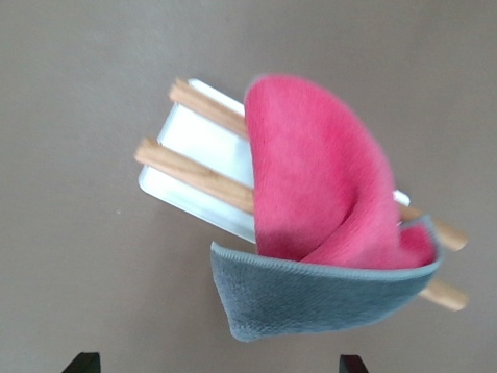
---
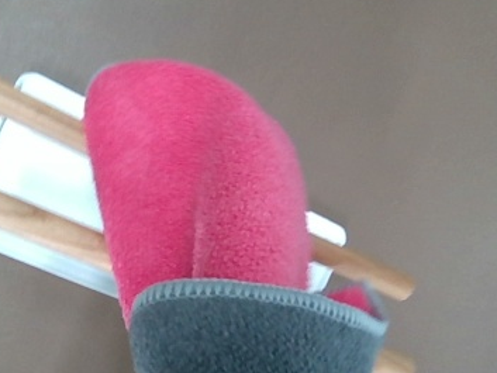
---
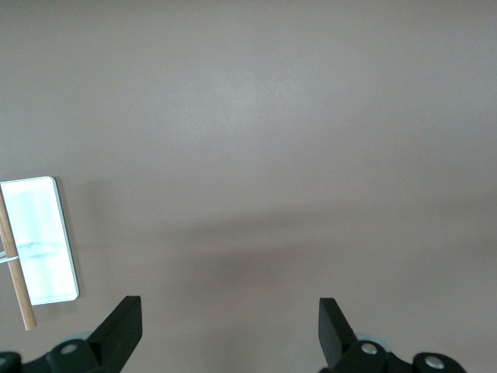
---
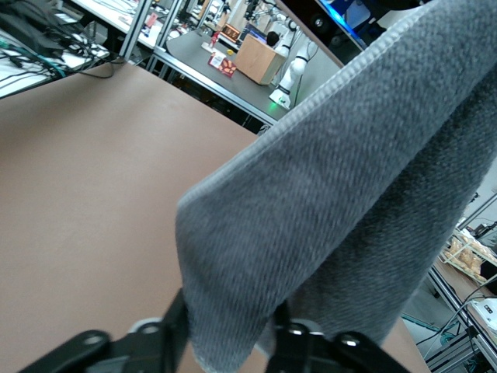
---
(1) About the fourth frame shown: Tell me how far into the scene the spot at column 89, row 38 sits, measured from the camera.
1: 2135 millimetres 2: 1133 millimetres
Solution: 2: 1133 millimetres
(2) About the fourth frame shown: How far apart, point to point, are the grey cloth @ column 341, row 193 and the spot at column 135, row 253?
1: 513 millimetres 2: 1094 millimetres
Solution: 1: 513 millimetres
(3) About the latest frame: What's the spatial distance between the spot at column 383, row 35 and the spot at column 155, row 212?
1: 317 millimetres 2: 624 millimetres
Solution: 2: 624 millimetres
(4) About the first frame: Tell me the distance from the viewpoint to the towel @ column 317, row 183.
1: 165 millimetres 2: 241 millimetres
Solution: 2: 241 millimetres
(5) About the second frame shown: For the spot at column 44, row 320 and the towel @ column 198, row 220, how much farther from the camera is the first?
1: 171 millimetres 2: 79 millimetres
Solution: 1: 171 millimetres
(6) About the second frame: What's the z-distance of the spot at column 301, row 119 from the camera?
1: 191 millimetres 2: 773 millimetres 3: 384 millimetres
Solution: 3: 384 millimetres
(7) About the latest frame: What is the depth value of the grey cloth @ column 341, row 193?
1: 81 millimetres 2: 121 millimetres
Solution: 2: 121 millimetres
